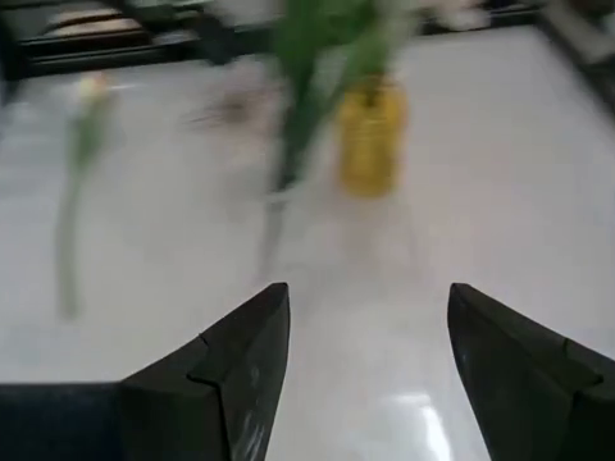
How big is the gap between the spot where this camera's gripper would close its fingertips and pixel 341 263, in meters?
0.269

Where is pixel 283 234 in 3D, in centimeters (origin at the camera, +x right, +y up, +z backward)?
(-2.2, -0.4, -40.0)

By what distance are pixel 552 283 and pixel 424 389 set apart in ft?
0.501

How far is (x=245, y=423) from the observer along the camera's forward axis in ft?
0.227

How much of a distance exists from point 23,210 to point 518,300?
490 mm

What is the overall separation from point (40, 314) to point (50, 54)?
16.05 inches

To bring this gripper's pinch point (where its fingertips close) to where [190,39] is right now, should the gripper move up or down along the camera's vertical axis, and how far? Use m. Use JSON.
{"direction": "up", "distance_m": 0.192}

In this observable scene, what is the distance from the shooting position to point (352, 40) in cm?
28.0

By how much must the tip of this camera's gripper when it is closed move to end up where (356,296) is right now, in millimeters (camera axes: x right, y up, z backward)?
(26, -38, -248)

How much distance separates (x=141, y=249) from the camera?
402 millimetres

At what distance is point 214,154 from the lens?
471 millimetres

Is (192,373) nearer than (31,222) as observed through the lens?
Yes

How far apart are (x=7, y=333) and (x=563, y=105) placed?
62.3 cm

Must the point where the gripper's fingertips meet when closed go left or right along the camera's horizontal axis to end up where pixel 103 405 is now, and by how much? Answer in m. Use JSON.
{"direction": "left", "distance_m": 0.034}

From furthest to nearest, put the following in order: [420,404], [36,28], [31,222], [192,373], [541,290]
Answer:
[36,28], [31,222], [541,290], [420,404], [192,373]

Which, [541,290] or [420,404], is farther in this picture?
[541,290]

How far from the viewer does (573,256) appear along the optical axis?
1.183 ft

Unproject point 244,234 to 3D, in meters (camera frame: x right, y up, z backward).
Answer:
(-0.060, -0.004, -0.403)

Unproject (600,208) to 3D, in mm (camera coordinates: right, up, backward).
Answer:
(291, 22, -390)

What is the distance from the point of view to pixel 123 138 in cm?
49.6

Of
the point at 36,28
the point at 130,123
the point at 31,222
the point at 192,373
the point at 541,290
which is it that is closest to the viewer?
the point at 192,373

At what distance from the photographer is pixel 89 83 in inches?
20.84

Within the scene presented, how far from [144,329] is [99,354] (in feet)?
0.123

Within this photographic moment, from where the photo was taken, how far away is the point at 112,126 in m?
0.511

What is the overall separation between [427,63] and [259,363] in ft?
1.841

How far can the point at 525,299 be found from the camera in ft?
1.120

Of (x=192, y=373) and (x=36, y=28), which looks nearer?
(x=192, y=373)
